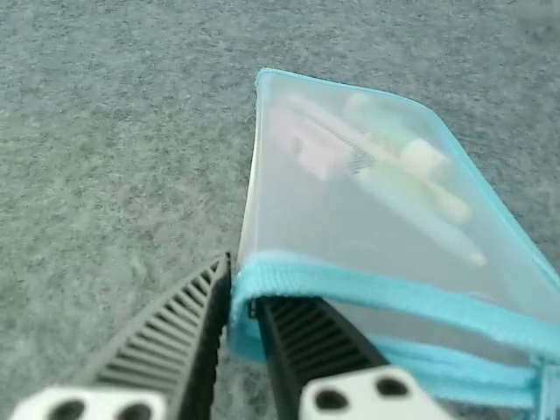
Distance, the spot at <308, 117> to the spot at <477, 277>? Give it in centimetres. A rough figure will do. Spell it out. Thirteen centimetres.
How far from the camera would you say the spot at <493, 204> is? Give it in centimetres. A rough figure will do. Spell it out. Twenty-two centimetres.
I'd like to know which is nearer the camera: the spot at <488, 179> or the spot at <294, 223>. The spot at <294, 223>.
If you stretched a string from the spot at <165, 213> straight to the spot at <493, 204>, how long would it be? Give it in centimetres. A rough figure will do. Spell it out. Eighteen centimetres.
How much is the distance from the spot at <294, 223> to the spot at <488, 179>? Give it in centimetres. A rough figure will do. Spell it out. Fourteen centimetres.
